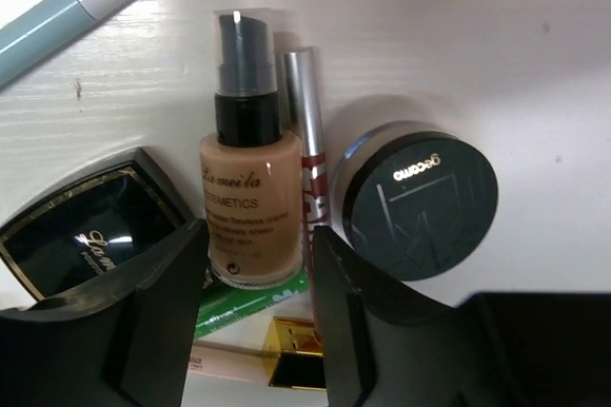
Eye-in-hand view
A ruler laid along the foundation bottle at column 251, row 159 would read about 9.5 centimeters.
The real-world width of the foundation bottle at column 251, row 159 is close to 3.4 centimeters.
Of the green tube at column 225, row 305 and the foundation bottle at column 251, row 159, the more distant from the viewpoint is the green tube.
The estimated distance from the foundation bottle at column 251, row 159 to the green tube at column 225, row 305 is 7.1 centimeters.
